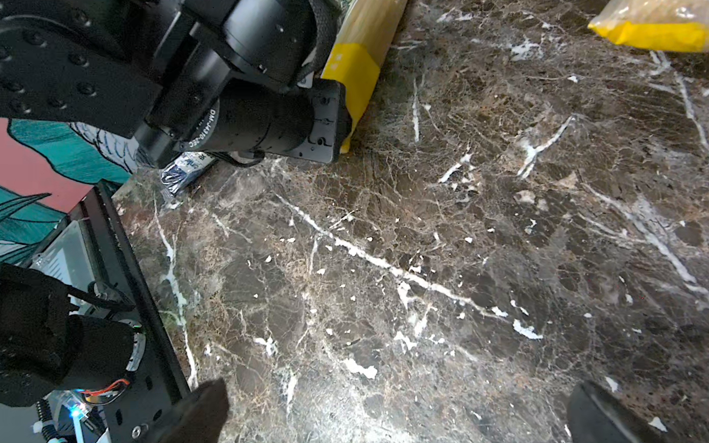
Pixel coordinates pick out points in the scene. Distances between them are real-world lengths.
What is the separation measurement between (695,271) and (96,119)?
36.4cm

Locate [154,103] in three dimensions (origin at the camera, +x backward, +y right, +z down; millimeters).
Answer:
(-201, -108, -61)

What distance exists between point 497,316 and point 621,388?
3.34 inches

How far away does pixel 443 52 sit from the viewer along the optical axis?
37.8cm

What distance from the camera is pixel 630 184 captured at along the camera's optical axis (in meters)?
0.24

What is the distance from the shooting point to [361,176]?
14.44 inches

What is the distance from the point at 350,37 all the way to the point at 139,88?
0.27m

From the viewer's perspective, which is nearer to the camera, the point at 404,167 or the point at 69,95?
the point at 69,95

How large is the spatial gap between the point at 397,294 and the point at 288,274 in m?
0.12

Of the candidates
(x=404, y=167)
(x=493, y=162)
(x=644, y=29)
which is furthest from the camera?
(x=404, y=167)

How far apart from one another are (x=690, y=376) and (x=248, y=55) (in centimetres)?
31.3

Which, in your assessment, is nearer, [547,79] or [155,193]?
[547,79]

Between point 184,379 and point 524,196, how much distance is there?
1.203 feet

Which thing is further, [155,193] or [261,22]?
[155,193]

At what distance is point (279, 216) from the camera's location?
15.68 inches

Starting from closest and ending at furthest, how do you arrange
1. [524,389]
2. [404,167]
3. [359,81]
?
[524,389] → [404,167] → [359,81]

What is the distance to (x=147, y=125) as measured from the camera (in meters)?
0.21

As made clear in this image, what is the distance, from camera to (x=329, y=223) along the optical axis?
363 millimetres

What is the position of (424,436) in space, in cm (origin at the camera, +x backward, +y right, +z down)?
(-25.1, 5.2, 14.5)

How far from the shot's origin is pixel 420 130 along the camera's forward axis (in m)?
0.35

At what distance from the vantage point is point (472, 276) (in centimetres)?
27.5

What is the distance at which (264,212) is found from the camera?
1.350ft

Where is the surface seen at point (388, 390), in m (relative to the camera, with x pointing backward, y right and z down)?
(-0.275, 0.028, 0.123)
